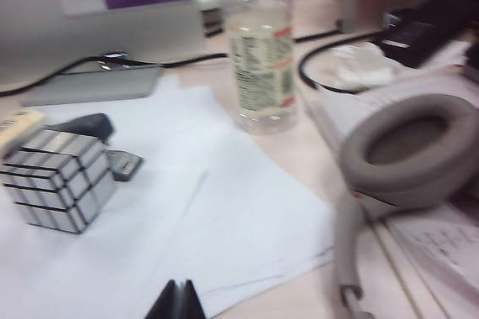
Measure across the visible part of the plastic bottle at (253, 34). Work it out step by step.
True size ≈ 6.0 cm
Endpoints: (225, 35), (292, 33)
Size in pixels = √((292 - 225)² + (35 - 33)²) = 67 px
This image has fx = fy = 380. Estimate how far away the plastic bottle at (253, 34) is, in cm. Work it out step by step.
Depth = focal length × true size / size in pixels = 380 × 6.0 / 67 = 34.0 cm
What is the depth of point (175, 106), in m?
0.465
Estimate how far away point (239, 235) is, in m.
0.283
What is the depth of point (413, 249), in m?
0.250
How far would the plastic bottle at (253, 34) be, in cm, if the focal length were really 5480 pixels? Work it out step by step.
Depth = focal length × true size / size in pixels = 5480 × 6.0 / 67 = 490.7 cm
